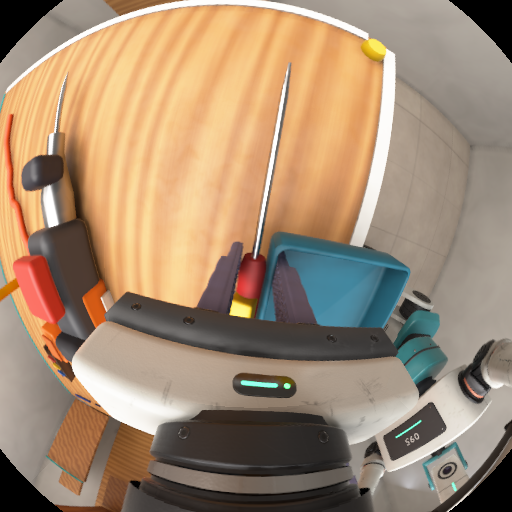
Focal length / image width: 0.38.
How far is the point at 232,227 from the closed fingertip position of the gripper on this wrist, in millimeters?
74

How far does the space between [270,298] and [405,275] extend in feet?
0.536

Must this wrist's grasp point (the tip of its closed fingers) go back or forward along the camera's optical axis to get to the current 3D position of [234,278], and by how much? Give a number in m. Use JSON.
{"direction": "back", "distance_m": 0.079}

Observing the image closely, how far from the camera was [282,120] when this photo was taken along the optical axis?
13.7cm

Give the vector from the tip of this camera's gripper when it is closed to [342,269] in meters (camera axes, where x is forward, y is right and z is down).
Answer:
(0.005, 0.101, 0.017)

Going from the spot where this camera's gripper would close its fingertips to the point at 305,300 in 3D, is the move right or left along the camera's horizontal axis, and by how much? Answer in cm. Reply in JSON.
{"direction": "right", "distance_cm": 3.0}

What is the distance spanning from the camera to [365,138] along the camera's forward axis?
0.214 m

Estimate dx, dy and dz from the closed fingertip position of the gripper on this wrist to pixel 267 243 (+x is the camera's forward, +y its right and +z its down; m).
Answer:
(0.063, 0.015, -0.017)

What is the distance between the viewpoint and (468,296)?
849 millimetres

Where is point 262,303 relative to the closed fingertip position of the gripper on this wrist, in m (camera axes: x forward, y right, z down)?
(-0.027, 0.005, 0.046)

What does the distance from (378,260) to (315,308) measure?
4.07 inches

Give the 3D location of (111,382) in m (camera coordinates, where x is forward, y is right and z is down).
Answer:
(0.035, -0.041, 0.036)

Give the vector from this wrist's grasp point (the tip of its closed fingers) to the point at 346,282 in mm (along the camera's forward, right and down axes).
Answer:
(11, 111, 33)

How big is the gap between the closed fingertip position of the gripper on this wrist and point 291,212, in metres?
0.089

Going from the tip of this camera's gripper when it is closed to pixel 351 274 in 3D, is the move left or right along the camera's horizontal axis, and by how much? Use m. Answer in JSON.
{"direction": "right", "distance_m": 0.115}

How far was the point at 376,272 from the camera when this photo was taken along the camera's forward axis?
0.214m

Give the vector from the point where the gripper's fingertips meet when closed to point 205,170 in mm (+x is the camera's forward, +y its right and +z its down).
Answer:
(24, -68, -112)

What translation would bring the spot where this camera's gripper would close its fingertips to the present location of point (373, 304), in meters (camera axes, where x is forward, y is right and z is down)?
(0.013, 0.157, 0.066)

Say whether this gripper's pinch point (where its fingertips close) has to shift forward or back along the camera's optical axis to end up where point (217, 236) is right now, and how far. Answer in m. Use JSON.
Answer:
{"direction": "forward", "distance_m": 0.058}

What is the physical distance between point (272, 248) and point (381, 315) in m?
0.167
